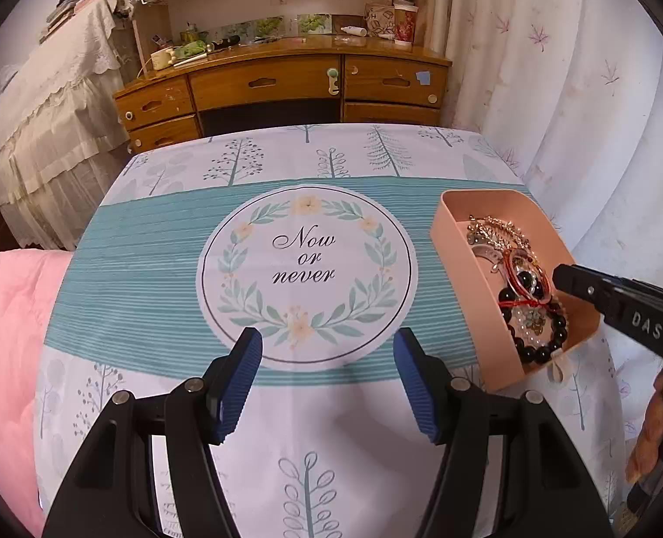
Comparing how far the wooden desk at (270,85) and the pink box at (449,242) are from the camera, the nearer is the pink box.
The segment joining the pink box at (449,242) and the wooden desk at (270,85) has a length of 30.4 inches.
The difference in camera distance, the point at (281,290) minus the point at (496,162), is -5.0 inches.
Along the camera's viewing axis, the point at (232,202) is 11.3 inches out.
